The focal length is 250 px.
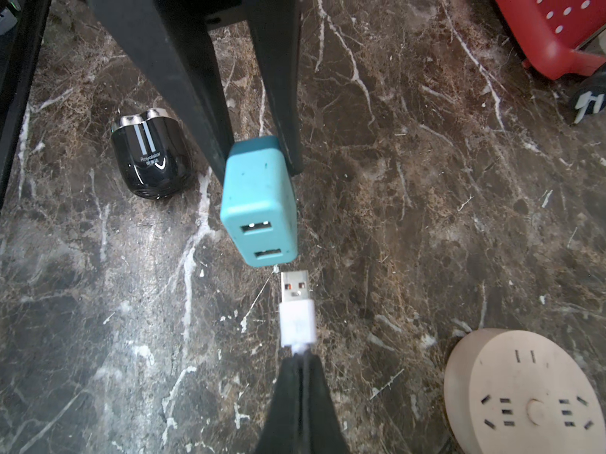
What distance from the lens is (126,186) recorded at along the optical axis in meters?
0.226

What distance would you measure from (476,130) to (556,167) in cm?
9.4

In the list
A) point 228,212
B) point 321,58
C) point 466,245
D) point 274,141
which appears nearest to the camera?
point 228,212

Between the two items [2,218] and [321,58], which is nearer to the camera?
[2,218]

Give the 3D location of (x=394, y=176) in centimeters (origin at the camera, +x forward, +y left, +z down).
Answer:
(25.8, -9.3, -4.8)

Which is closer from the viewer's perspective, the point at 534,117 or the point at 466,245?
the point at 466,245

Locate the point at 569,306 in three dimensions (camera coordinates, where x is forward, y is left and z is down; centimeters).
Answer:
(23.7, -24.6, 6.8)

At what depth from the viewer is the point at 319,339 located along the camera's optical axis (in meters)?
0.205

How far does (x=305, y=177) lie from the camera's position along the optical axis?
24.8 centimetres

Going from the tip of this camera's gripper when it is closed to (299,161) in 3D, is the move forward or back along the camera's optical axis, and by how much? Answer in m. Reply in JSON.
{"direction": "forward", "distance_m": 0.025}

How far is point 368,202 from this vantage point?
0.808ft

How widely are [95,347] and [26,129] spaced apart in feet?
0.658

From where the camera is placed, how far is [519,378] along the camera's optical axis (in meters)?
0.184

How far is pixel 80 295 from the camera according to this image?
0.196 metres

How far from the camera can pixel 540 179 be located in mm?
277

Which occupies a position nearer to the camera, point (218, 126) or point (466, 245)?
point (218, 126)

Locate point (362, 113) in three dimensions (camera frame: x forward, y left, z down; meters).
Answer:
(0.279, -0.065, -0.116)

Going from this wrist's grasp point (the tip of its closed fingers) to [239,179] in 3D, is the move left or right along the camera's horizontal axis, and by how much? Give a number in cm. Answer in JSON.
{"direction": "left", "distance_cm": 2.6}

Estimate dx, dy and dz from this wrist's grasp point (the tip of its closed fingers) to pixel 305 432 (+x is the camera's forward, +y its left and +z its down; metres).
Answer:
(-0.033, -0.001, -0.003)

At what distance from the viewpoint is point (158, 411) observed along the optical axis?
0.179 meters

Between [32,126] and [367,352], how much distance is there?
355mm

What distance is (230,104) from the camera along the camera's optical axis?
26.3cm

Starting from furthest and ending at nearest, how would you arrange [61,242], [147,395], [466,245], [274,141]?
[466,245], [61,242], [147,395], [274,141]

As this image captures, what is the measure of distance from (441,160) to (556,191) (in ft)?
0.424

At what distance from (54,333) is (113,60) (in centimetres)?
25.1

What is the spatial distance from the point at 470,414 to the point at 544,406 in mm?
55

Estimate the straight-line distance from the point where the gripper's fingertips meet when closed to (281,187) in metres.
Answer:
0.066
